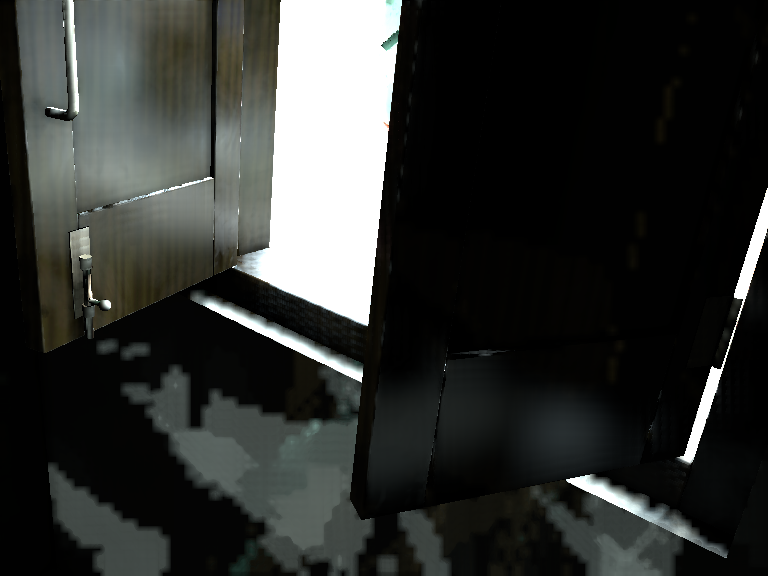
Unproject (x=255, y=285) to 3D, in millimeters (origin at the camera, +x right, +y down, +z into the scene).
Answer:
(-196, -4, 1102)

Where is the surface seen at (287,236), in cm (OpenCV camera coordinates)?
(-37.9, -20.3, 284.0)

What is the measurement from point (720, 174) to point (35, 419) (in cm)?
145.1

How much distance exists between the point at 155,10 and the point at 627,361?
657 millimetres

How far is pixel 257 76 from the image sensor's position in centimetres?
109.4

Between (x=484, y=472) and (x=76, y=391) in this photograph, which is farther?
(x=76, y=391)

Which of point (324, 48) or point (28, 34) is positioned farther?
point (324, 48)

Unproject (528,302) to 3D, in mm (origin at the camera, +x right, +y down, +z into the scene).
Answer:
(120, 12, 602)

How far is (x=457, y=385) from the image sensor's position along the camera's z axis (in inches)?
23.50

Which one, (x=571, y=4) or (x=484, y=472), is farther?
(x=484, y=472)

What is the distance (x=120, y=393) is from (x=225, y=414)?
0.301 meters

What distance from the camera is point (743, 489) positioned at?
28.62 inches

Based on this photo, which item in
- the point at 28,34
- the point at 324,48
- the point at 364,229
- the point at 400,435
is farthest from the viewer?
the point at 364,229

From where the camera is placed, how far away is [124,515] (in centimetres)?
145.8

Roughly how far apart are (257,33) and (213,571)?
3.042ft

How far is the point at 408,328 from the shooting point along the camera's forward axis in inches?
21.84

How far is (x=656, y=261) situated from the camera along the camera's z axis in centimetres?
64.2

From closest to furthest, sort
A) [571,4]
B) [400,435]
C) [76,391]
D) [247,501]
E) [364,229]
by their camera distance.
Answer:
[571,4] < [400,435] < [247,501] < [76,391] < [364,229]

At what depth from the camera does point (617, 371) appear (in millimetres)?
666

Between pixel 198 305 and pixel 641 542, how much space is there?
0.717 meters

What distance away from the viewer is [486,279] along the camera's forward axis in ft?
1.889

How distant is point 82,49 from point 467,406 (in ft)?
1.806

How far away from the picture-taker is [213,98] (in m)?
0.980
